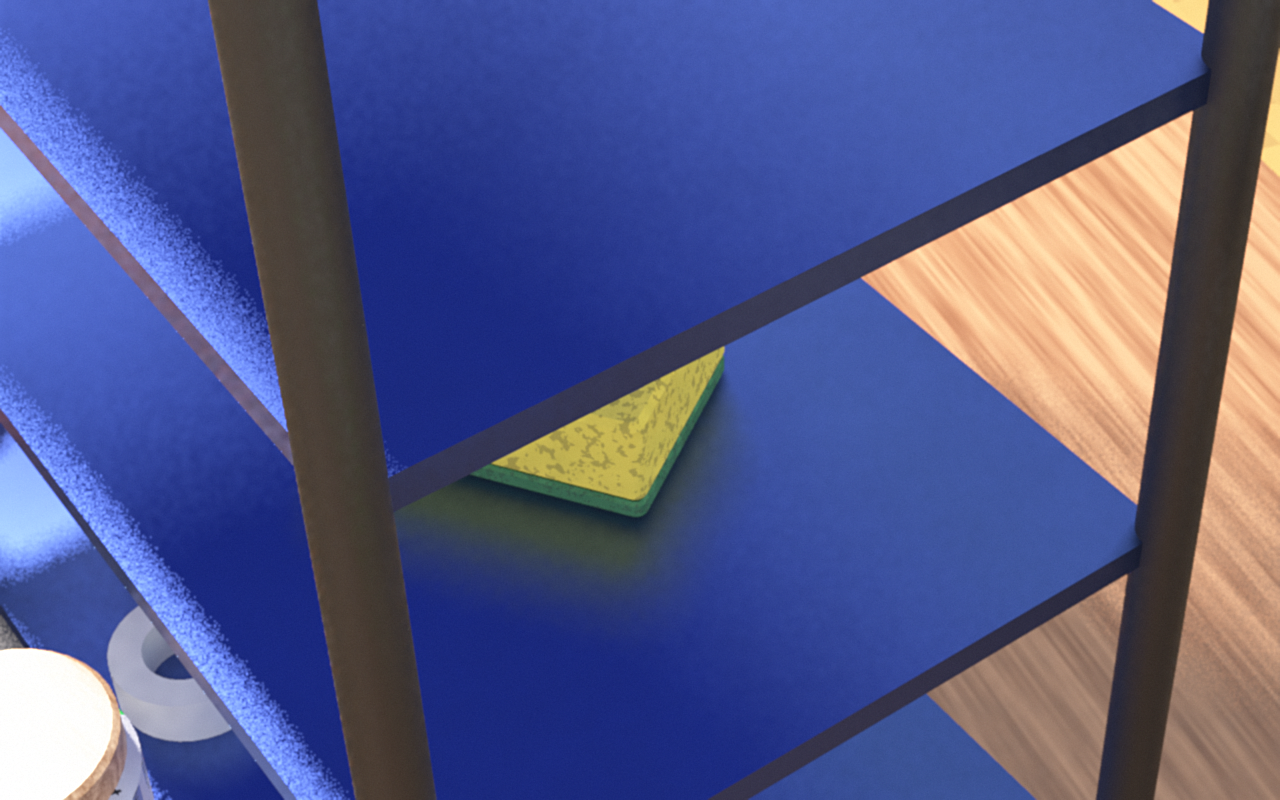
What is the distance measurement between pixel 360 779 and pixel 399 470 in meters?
0.084

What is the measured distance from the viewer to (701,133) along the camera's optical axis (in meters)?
0.584

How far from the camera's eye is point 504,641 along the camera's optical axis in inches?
27.09

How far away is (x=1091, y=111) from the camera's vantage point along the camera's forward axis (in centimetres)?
58.5

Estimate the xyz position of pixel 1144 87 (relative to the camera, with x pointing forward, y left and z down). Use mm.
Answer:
(591, -119, -74)

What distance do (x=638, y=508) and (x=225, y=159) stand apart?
0.613ft

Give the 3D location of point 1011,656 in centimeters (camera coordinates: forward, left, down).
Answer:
(90.5, -13.5, 9.3)

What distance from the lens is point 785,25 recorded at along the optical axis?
61.5 cm

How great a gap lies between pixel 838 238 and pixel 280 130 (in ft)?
0.544

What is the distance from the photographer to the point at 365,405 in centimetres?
47.7

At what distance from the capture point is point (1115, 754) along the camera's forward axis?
0.770m

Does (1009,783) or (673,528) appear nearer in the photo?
(673,528)

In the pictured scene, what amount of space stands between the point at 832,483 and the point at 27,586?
354 millimetres

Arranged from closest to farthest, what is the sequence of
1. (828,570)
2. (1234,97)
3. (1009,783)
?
(1234,97) < (828,570) < (1009,783)

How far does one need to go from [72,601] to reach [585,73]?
0.410 metres

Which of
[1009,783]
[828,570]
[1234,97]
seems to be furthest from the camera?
[1009,783]

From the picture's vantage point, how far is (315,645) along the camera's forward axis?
0.690 metres

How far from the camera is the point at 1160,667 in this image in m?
0.738

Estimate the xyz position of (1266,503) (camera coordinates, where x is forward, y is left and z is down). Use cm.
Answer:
(95.6, -24.0, 4.0)

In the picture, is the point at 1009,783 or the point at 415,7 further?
the point at 1009,783

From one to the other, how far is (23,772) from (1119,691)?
0.323 meters

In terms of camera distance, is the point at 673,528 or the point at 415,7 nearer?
the point at 415,7

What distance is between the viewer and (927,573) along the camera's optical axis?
2.299 feet
